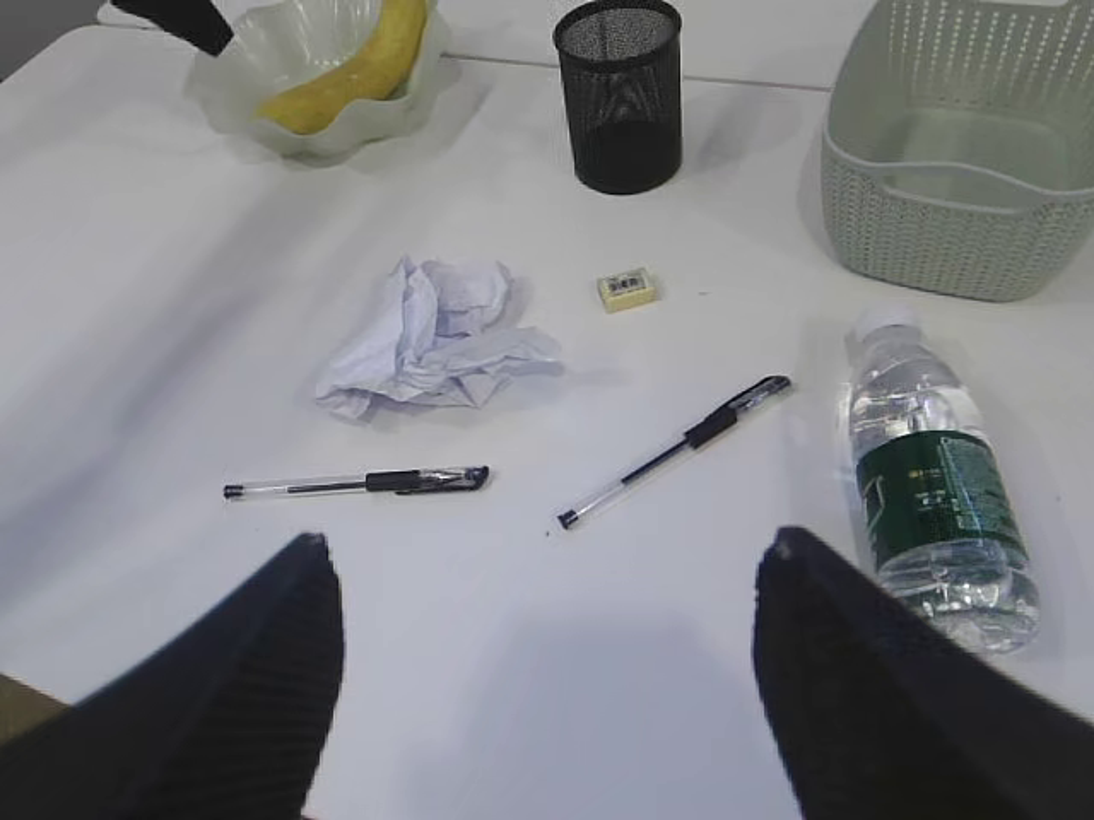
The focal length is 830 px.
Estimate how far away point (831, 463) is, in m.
0.436
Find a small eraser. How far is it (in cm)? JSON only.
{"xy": [628, 287], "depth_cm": 52.6}
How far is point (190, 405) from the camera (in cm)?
53.1
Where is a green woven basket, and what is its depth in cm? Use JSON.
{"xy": [958, 171], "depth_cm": 41.8}
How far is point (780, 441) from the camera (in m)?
0.450
